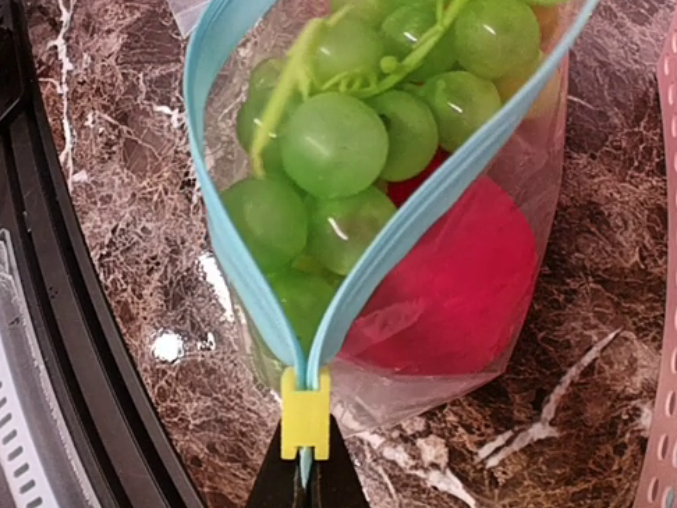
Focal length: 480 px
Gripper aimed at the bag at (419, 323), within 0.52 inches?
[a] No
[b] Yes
a

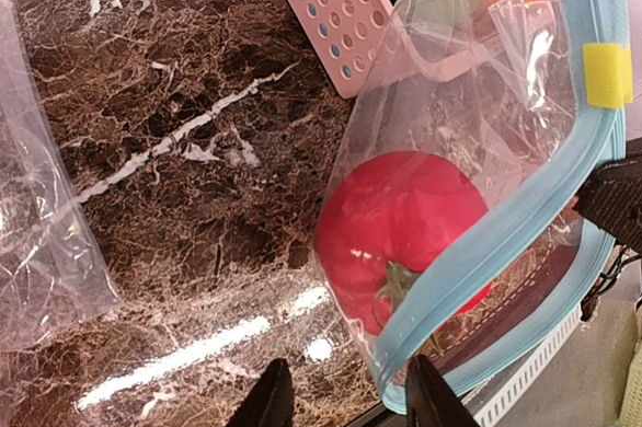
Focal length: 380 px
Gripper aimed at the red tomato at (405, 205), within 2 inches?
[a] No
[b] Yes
b

